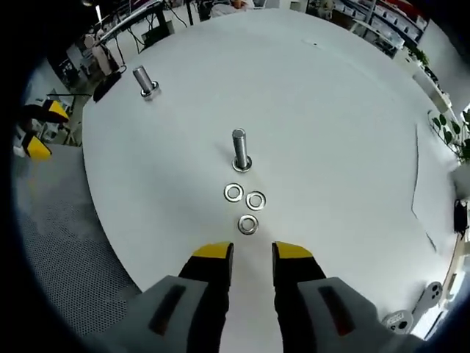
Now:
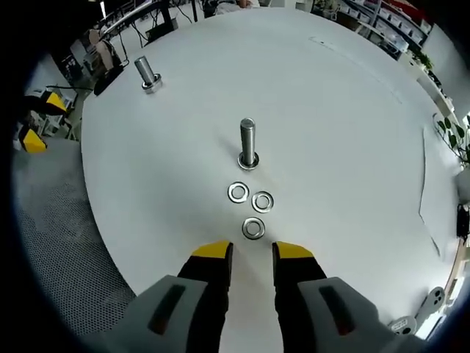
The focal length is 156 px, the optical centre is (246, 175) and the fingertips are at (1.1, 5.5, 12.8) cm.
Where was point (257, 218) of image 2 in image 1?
[251, 215]
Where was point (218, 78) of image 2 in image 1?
[212, 85]
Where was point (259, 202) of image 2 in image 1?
[253, 201]
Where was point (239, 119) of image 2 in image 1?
[232, 129]
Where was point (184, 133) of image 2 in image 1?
[182, 139]
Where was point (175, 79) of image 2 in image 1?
[171, 85]
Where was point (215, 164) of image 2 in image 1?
[212, 167]
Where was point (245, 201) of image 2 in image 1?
[240, 200]
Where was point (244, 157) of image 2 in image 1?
[237, 161]
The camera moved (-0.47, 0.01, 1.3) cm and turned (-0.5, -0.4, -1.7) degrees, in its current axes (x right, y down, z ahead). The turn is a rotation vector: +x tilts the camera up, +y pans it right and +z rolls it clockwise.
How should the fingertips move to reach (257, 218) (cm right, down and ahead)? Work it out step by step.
Match in image 1: (251, 215)
Lens distortion: small
Corrected for the turn = (251, 215) rotated by (0.5, 0.4, 1.7) degrees = (251, 214)
Parallax in x = 251 - 257 = -6 px, too small to triangulate
Depth ~ 13.2 cm
Right of the camera ~ 1.0 cm
Down from the camera ~ 3.8 cm
Offset = (right, down, depth) - fingertips = (1.0, 3.8, 13.2) - (1.1, 5.5, 12.8) = (-0.1, -1.7, 0.4) cm
If I closed now, would that point be between the fingertips? maybe
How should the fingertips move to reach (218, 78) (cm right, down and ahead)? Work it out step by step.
Match in image 1: (212, 85)
Lens distortion: too large to triangulate
Depth ~ 19.5 cm
Right of the camera ~ -4.1 cm
Down from the camera ~ -14.3 cm
Offset = (right, down, depth) - fingertips = (-4.1, -14.3, 19.5) - (1.1, 5.5, 12.8) = (-5.2, -19.8, 6.7) cm
If I closed now, would that point be between the fingertips? no
